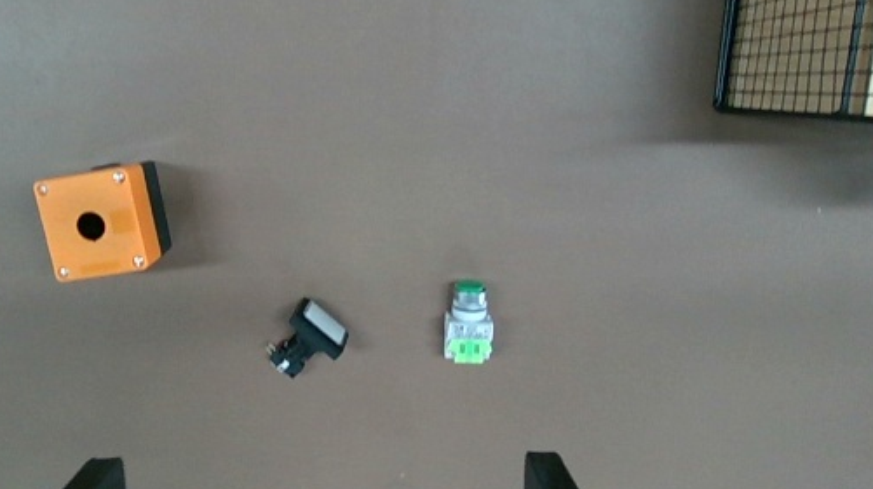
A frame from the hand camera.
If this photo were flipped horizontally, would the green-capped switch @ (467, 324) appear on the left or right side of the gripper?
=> Left
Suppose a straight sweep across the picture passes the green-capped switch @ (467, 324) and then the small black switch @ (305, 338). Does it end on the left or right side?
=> Left
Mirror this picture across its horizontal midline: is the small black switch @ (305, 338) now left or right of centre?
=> Left
